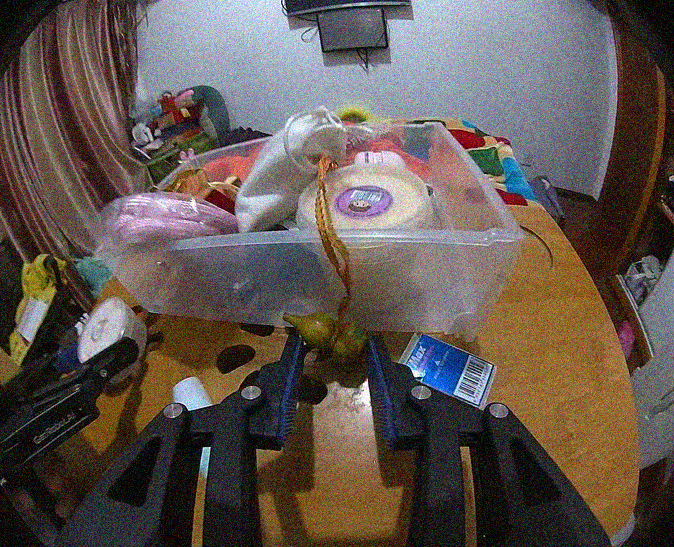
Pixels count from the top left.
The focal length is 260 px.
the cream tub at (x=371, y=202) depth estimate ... 5 in
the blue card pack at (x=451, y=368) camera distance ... 5 in
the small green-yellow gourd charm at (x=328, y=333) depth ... 5 in
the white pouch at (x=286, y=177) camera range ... 5 in
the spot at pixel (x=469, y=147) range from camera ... 24 in
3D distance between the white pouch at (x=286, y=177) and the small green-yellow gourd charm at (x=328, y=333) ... 3 in
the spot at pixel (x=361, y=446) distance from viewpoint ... 4 in
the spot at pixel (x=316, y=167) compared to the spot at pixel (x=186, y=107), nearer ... The spot at pixel (x=316, y=167)
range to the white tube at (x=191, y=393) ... 5 in
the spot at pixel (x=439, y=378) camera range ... 5 in
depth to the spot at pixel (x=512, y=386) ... 4 in
